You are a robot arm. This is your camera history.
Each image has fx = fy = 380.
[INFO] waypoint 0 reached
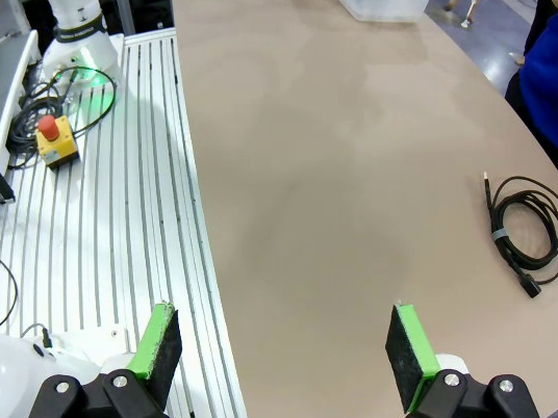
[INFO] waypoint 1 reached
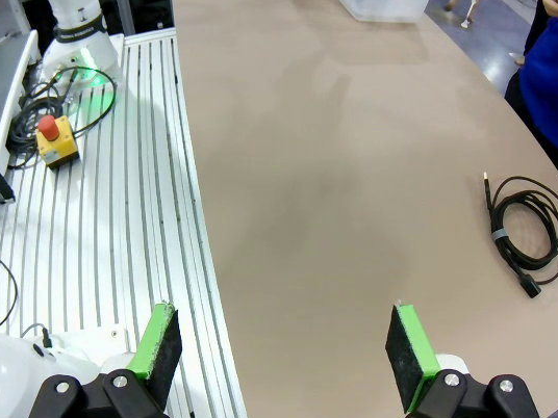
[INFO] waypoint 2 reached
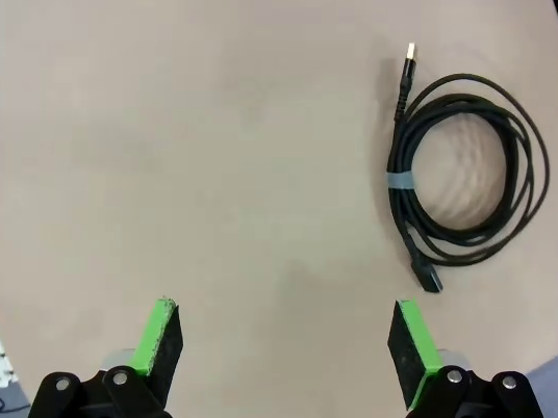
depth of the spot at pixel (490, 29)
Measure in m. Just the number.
0.266
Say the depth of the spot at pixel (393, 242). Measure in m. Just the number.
0.283
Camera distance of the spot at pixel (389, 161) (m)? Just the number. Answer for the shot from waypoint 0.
0.519
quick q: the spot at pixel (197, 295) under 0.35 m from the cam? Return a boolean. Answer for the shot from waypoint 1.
False
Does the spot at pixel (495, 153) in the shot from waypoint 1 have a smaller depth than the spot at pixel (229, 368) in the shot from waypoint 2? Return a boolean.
False
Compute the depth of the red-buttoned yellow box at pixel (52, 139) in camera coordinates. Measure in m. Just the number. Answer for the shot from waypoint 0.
0.638
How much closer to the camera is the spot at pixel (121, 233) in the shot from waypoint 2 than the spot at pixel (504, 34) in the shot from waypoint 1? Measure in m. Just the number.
2.297
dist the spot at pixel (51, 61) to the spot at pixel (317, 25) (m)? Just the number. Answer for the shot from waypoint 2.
0.206
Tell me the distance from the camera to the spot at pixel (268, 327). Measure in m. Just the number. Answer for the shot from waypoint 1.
0.387
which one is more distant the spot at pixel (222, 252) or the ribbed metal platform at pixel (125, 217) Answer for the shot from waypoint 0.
ribbed metal platform at pixel (125, 217)
